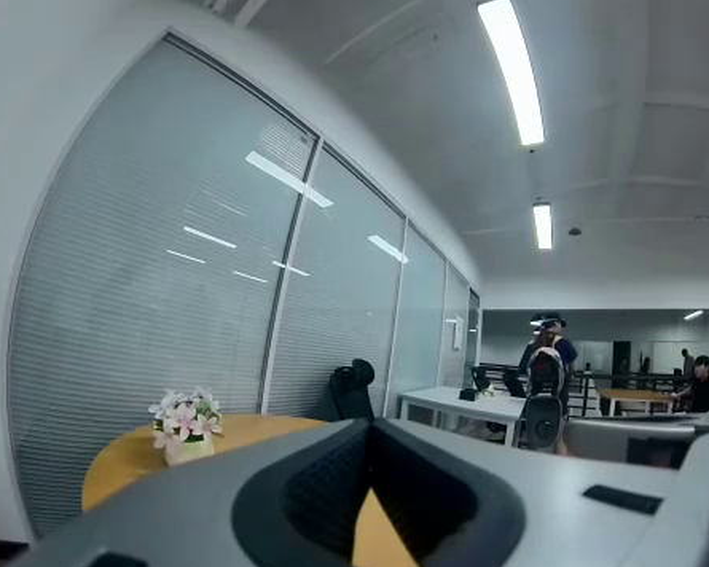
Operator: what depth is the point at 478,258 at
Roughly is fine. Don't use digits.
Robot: fourteen feet
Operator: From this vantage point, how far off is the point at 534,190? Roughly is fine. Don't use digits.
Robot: nine feet
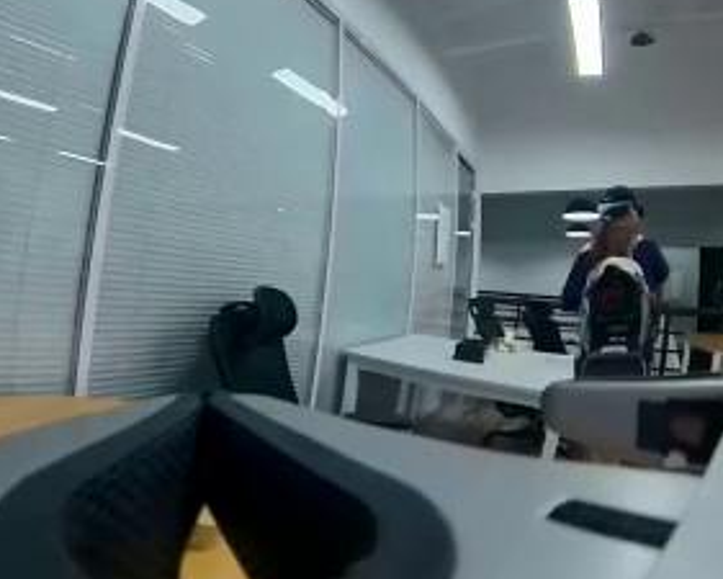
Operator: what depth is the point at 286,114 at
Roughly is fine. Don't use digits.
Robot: five feet
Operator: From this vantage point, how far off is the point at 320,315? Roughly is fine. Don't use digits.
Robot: six feet
